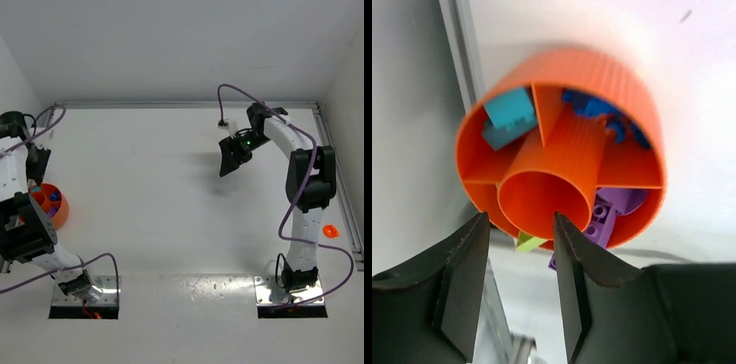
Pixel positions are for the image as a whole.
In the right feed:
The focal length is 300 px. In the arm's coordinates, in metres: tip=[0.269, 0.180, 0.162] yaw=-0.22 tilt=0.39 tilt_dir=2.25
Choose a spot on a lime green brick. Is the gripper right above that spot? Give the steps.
Lime green brick: at (532, 243)
Spot straight below the gripper: (576, 106)
Offset right in the picture ≈ -0.010 m
Offset up in the picture ≈ -0.072 m
Picture right, in the arm's axes = (cos(yaw), sin(yaw)) = (cos(-0.22), sin(-0.22)) = (0.976, -0.218)
Picture up, in the arm's axes = (-sin(yaw), cos(yaw)) = (0.218, 0.976)
Move = offset right × picture right + offset up × picture up = -0.010 × (0.976, -0.218) + (-0.072) × (0.218, 0.976) = (-0.025, -0.068) m
Target = tip + move = (0.269, 0.180) + (-0.025, -0.068) = (0.244, 0.112) m
Distance to move = √((-0.025)² + (-0.068)²) = 0.072 m
Lined up (within 0.02 m)? 0.072 ≥ 0.02, so no
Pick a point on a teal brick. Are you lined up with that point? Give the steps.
Teal brick: at (511, 110)
Spot straight below the gripper: (576, 106)
Offset right in the picture ≈ -0.025 m
Offset up in the picture ≈ 0.031 m
Picture right, in the arm's axes = (cos(yaw), sin(yaw)) = (cos(-0.22), sin(-0.22)) = (0.976, -0.218)
Picture up, in the arm's axes = (-sin(yaw), cos(yaw)) = (0.218, 0.976)
Move = offset right × picture right + offset up × picture up = -0.025 × (0.976, -0.218) + 0.031 × (0.218, 0.976) = (-0.018, 0.036) m
Target = tip + move = (0.269, 0.180) + (-0.018, 0.036) = (0.251, 0.216) m
Distance to move = √((-0.018)² + 0.036²) = 0.040 m
Lined up (within 0.02 m)? 0.040 ≥ 0.02, so no
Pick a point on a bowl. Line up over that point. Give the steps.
Bowl: at (600, 85)
Spot straight below the gripper: (576, 106)
Offset right in the picture ≈ 0.026 m
Offset up in the picture ≈ 0.049 m
Picture right, in the arm's axes = (cos(yaw), sin(yaw)) = (cos(-0.22), sin(-0.22)) = (0.976, -0.218)
Picture up, in the arm's axes = (-sin(yaw), cos(yaw)) = (0.218, 0.976)
Move = offset right × picture right + offset up × picture up = 0.026 × (0.976, -0.218) + 0.049 × (0.218, 0.976) = (0.036, 0.042) m
Target = tip + move = (0.269, 0.180) + (0.036, 0.042) = (0.305, 0.222) m
Distance to move = √(0.036² + 0.042²) = 0.055 m
Lined up before the move (within 0.02 m)? 0.055 ≥ 0.02, so no
